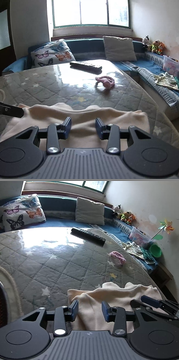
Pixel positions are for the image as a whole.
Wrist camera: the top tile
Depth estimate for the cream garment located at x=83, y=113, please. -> 0.16 m.
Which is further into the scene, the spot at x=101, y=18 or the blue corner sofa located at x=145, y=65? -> Looks like the spot at x=101, y=18.
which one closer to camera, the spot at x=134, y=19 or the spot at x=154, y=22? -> the spot at x=154, y=22
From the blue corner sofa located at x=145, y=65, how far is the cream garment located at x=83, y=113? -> Approximately 1.63 m.
